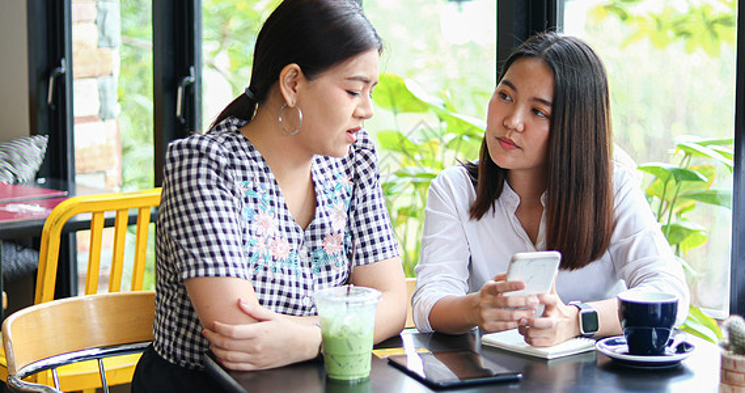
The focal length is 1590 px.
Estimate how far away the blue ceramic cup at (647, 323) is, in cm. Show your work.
Opposite edges: (647, 292), (647, 355)
True size: about 9.6 cm
Size in pixels = 355 - 292 = 63 px
Depth = focal length * true size / size in pixels = 1590 * 9.6 / 63 = 242.3 cm
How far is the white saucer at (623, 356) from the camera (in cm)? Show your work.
Opposite edges: (595, 349), (695, 346)
True size: about 15.0 cm
Size in pixels = sqrt((695 - 595)^2 + (349 - 346)^2) = 100 px
Depth = focal length * true size / size in pixels = 1590 * 15.0 / 100 = 238.5 cm
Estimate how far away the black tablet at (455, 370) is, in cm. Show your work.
Opposite edges: (387, 358), (522, 377)
True size: about 20.2 cm
Size in pixels = sqrt((522 - 387)^2 + (377 - 358)^2) = 136 px
Depth = focal length * true size / size in pixels = 1590 * 20.2 / 136 = 236.2 cm
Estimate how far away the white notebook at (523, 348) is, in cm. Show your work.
Opposite edges: (481, 336), (594, 349)
True size: about 17.8 cm
Size in pixels = sqrt((594 - 481)^2 + (349 - 336)^2) = 114 px
Depth = focal length * true size / size in pixels = 1590 * 17.8 / 114 = 248.3 cm
